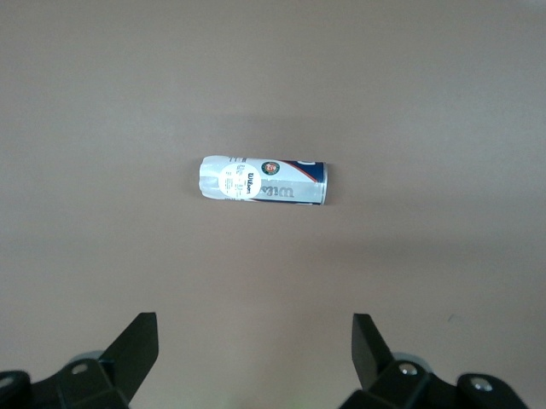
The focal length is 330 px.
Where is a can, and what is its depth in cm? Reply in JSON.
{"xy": [228, 178], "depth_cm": 54.1}
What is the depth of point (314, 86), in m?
0.58
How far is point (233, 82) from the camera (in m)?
0.58
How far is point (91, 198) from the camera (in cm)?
62.0
